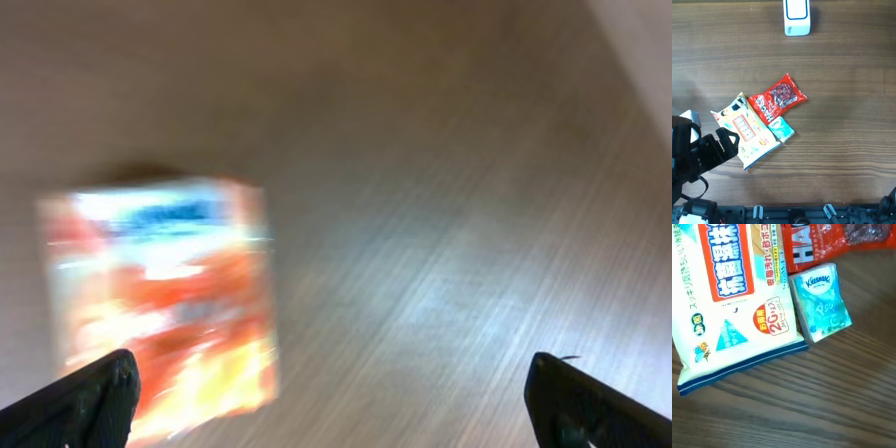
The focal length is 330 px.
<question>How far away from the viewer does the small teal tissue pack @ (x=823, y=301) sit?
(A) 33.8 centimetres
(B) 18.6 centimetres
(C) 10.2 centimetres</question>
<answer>(A)</answer>
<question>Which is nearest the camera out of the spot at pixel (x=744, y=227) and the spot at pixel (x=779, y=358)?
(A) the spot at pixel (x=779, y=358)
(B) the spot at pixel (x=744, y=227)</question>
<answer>(B)</answer>
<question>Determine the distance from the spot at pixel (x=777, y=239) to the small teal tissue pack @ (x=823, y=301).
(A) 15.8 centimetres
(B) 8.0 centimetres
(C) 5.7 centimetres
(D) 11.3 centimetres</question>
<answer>(B)</answer>
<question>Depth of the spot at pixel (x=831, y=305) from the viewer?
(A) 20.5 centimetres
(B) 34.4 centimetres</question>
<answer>(B)</answer>
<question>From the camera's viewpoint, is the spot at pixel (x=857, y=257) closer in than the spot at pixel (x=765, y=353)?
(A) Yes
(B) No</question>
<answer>(B)</answer>
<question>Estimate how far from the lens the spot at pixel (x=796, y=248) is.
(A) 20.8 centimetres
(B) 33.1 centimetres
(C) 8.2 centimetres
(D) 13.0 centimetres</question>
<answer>(B)</answer>
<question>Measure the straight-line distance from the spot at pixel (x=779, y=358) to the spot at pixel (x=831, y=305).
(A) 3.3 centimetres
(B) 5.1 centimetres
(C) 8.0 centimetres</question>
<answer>(C)</answer>
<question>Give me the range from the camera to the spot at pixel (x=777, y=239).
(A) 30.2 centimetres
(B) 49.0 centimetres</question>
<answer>(A)</answer>
